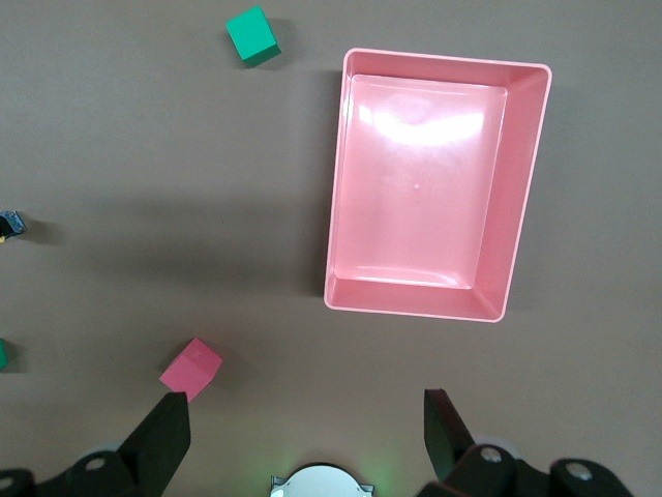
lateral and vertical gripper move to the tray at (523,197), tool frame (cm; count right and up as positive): 25.2, 8.6
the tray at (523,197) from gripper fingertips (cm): 43.4
